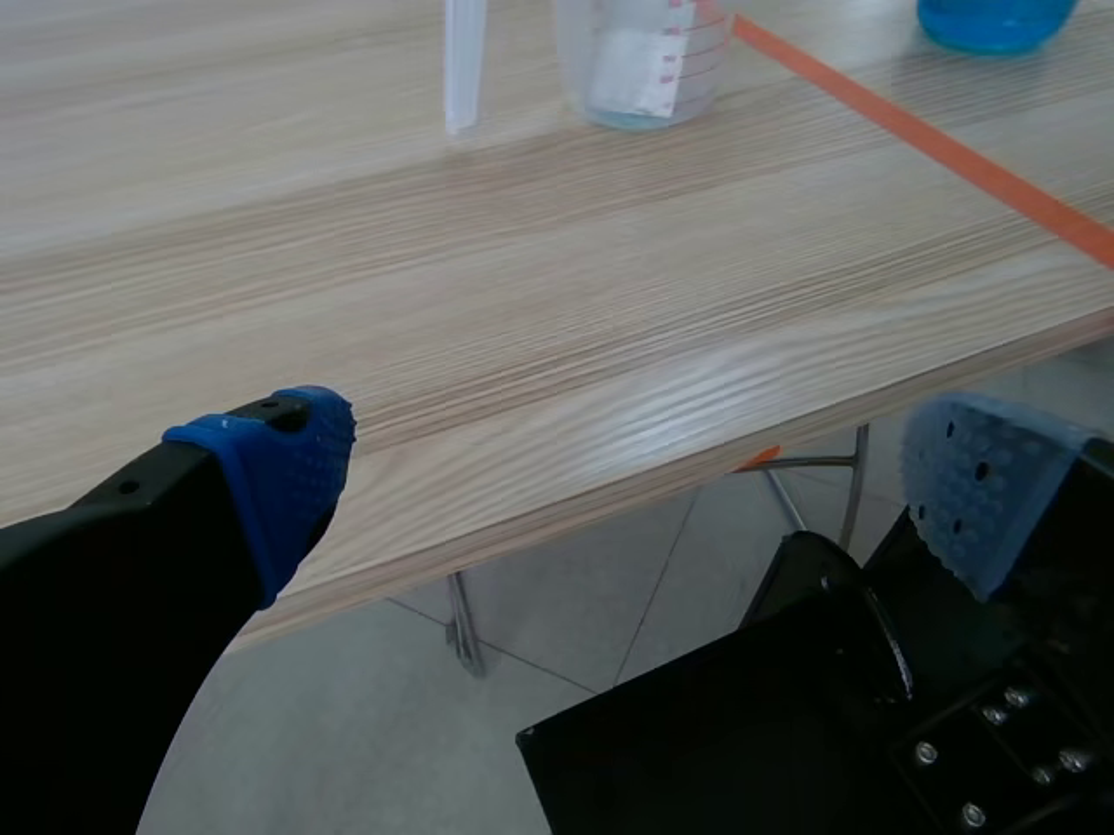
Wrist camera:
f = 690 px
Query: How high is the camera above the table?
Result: 15.5cm.
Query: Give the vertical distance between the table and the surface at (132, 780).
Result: 8.0cm.
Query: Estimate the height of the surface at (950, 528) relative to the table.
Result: 6.8cm.
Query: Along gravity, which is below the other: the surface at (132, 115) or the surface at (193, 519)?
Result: The surface at (132, 115).
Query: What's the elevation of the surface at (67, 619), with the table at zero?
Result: 9.9cm.
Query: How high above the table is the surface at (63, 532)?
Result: 10.5cm.
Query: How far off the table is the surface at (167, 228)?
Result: 0.0cm.
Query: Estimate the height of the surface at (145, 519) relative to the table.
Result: 9.7cm.
